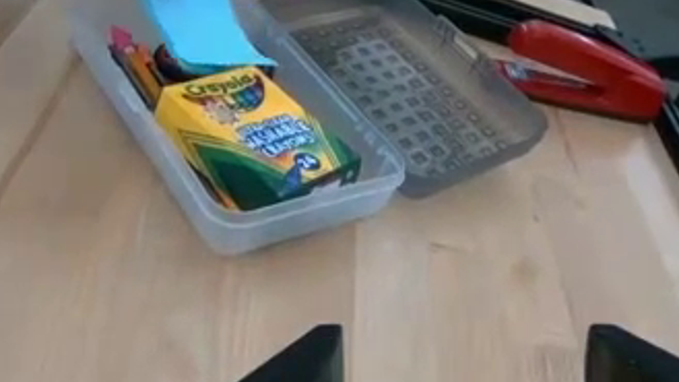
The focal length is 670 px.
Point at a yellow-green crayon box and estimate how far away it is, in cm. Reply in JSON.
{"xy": [252, 139], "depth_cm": 36.9}
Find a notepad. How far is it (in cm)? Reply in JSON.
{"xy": [186, 7], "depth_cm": 44.7}
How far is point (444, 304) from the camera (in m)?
0.39
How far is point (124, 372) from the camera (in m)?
0.29
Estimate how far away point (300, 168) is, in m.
0.37
